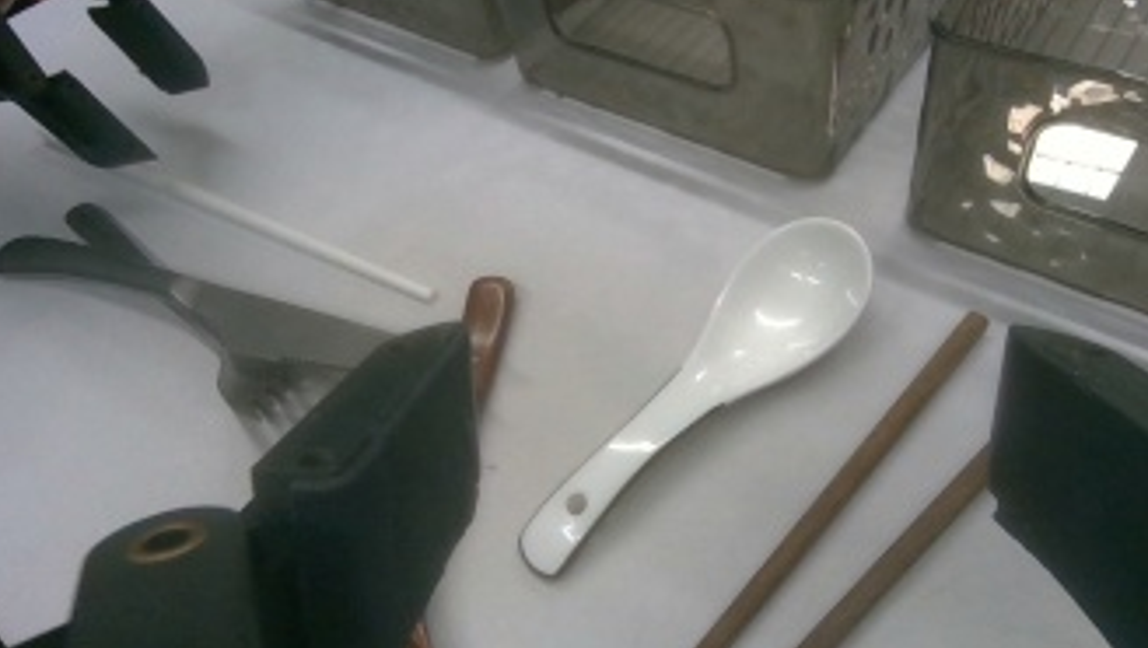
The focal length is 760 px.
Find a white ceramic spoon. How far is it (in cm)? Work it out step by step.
Position in the image: (792, 302)
Edge pixels: (528, 563), (855, 236)
Apparent size = √((855 − 528)² + (563 − 236)²) = 462 px
Actual size ≈ 14.0 cm
Depth = focal length × actual size / apparent size = 760 × 14.0 / 462 = 23.0 cm
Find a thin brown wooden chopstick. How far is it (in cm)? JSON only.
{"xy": [859, 467], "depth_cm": 21.1}
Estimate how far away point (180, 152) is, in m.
0.340
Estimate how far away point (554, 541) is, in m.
0.206
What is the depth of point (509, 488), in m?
0.223
